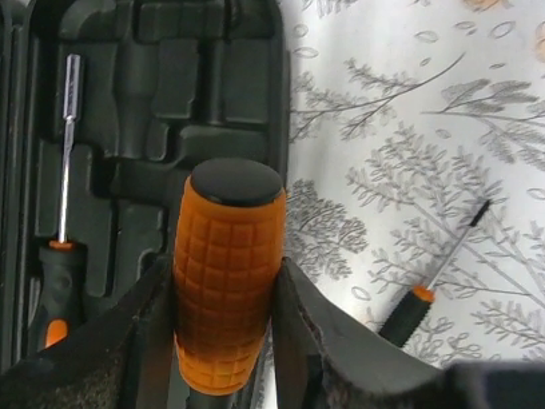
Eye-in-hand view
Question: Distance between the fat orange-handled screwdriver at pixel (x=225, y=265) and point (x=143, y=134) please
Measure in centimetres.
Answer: 16.6 centimetres

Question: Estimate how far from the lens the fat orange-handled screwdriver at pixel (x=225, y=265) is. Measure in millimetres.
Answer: 118 millimetres

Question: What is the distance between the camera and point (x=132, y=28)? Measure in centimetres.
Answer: 27.1 centimetres

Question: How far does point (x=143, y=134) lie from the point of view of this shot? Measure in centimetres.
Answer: 26.6 centimetres

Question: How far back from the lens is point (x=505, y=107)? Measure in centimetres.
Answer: 23.6 centimetres

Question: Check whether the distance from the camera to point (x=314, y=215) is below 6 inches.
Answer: nope

